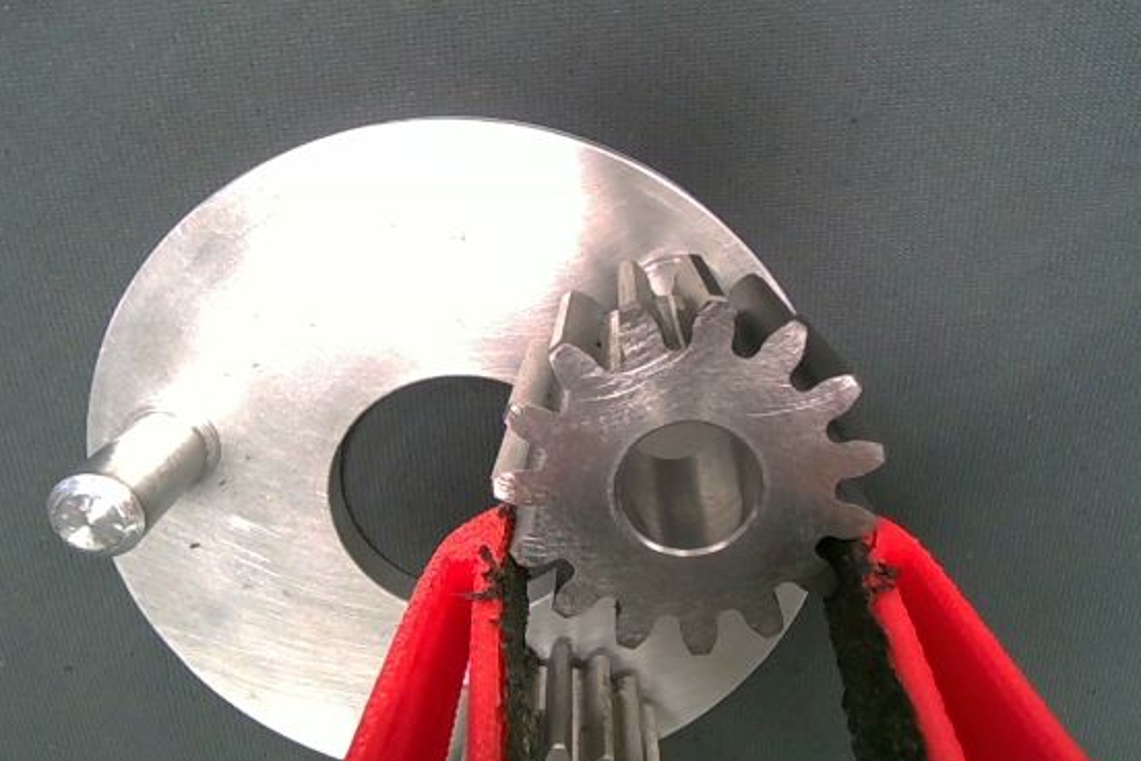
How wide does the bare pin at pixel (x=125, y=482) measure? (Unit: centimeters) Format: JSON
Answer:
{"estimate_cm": 1.3}
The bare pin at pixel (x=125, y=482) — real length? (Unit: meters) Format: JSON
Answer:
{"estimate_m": 0.026}
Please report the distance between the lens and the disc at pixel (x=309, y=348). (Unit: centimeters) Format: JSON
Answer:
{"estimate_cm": 13.6}
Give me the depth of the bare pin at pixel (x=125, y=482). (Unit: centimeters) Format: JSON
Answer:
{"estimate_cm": 11.8}
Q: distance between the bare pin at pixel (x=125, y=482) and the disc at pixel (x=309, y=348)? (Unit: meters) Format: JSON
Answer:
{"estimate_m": 0.034}
